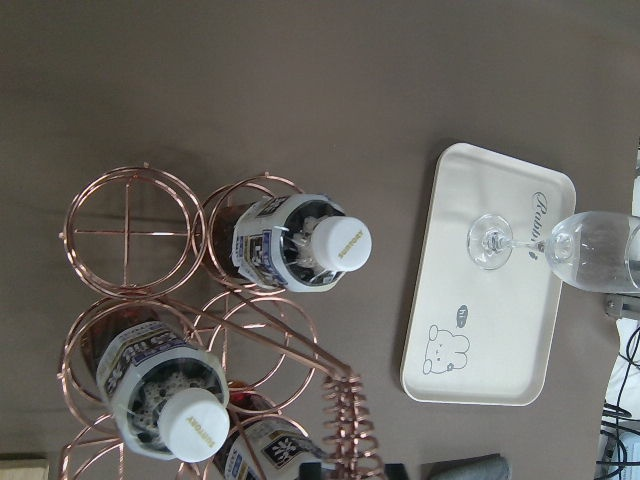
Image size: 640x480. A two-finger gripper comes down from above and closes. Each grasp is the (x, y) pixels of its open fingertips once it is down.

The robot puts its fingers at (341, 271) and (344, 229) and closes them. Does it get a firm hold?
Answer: No

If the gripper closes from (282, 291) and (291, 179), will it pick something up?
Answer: No

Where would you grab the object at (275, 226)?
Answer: [[307, 302], [330, 194]]

